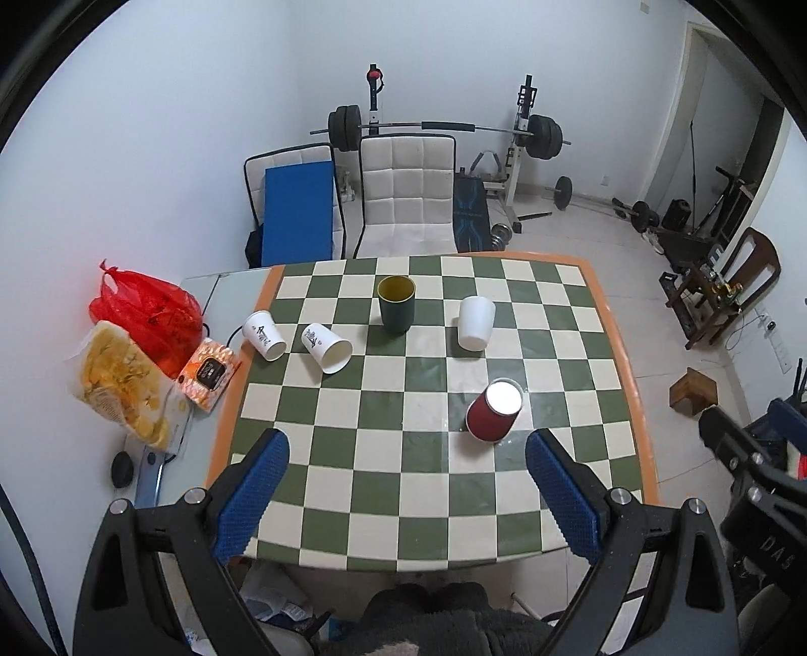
Question: Is a leftward sweep from the image centre the one that risks meeting the red bag at (158, 313)?
A) no B) yes
Answer: B

Question: If fog creeps into the image from the bottom edge, which of the red paper cup at (492, 415) or the dark green cup at (396, 290) is swallowed first?
A) the dark green cup B) the red paper cup
Answer: B

Question: Pulling the red bag at (158, 313) to centre it in the picture: is the trailing edge its left or right side?
A) left B) right
Answer: A

Question: Taking image rows numbered from the bottom, is the row of the plain white cup at (477, 311) minus the row of the red paper cup at (492, 415) negative or positive?
A) positive B) negative
Answer: A

